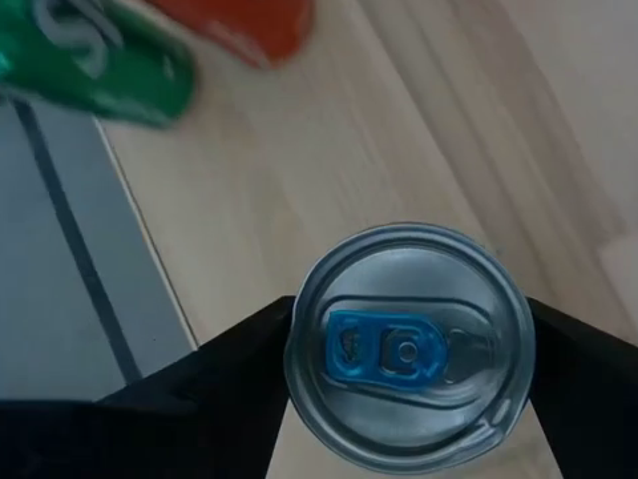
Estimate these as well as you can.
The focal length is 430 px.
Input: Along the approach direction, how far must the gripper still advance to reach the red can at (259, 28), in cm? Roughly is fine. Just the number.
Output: 14
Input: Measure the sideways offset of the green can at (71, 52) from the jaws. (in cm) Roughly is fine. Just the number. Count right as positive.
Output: -15
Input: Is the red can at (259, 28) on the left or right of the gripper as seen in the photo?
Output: left
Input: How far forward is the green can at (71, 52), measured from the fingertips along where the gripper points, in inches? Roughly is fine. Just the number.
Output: 4
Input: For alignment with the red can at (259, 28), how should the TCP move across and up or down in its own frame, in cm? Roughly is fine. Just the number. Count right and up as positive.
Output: [-7, 8]
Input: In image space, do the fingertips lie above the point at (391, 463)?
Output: yes
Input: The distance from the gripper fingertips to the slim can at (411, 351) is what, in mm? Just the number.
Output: 24
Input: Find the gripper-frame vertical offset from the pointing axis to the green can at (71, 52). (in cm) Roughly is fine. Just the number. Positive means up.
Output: 7
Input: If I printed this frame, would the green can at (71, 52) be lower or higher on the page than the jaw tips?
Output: higher
